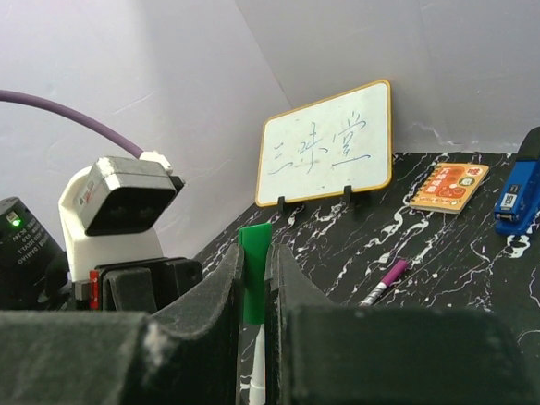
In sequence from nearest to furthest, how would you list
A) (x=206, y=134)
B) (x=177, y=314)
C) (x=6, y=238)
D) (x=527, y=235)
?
(x=177, y=314) < (x=6, y=238) < (x=527, y=235) < (x=206, y=134)

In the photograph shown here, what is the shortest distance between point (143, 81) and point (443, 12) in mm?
548

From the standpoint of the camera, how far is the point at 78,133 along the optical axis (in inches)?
27.02

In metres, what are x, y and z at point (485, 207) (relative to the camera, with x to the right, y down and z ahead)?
(0.289, 0.007, 0.475)

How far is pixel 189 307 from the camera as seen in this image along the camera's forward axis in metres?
0.081

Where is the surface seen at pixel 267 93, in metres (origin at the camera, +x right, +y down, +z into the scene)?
(-0.005, -0.262, 0.883)

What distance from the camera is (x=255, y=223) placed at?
77.8cm

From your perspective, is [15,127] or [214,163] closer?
[15,127]

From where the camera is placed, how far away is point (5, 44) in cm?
61.4

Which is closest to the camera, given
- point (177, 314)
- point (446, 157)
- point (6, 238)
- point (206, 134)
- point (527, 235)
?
point (177, 314)

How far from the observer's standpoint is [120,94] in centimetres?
71.6

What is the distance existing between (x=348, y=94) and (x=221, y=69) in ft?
0.969

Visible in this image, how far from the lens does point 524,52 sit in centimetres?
46.8

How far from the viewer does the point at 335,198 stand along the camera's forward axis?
69.3cm

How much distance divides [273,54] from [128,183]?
0.740 m

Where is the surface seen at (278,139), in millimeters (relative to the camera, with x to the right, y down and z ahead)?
(19, -137, 791)

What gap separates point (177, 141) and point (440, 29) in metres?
0.530

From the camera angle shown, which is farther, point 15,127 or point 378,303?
point 15,127

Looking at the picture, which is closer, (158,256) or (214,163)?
(158,256)

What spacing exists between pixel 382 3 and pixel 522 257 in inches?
17.05

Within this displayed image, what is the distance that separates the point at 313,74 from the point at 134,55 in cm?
36.8

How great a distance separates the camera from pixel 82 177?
19.5 centimetres

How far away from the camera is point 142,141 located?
74.8 centimetres
